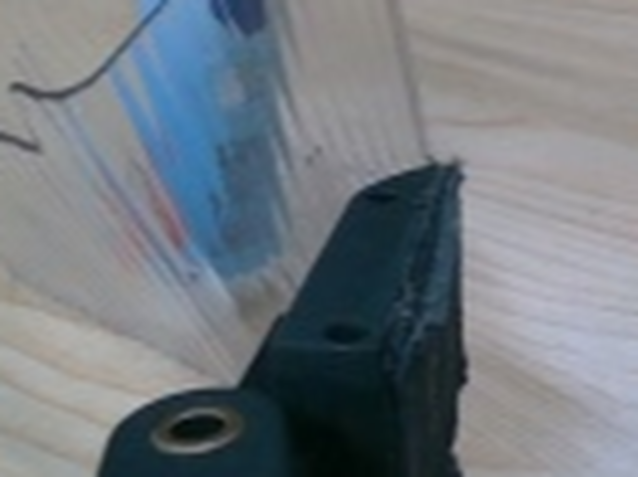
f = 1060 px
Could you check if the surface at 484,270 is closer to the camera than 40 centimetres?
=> Yes.
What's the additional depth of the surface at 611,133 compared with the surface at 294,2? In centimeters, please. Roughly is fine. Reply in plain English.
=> 7 centimetres, approximately.
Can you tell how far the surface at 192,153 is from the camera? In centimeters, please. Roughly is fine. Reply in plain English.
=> It's roughly 21 centimetres from the lens.
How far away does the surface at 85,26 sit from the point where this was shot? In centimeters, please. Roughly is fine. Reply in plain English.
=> About 31 centimetres.
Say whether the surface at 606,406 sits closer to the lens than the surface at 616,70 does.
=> Yes.
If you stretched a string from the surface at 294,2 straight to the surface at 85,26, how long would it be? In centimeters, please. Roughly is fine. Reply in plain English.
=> Straight line: 11 centimetres.
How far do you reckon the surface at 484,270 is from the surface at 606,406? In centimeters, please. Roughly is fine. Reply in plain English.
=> I'd say 5 centimetres.
